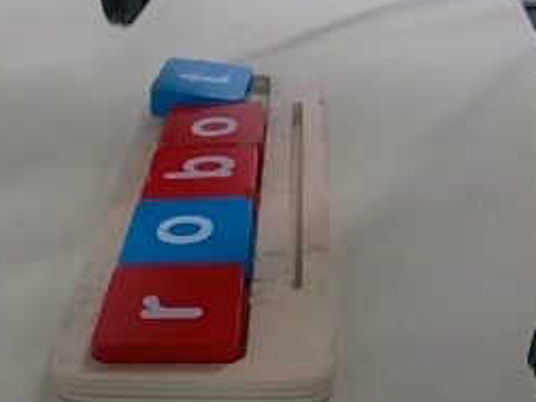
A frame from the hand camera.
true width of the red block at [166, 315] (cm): 3
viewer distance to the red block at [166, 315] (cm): 18
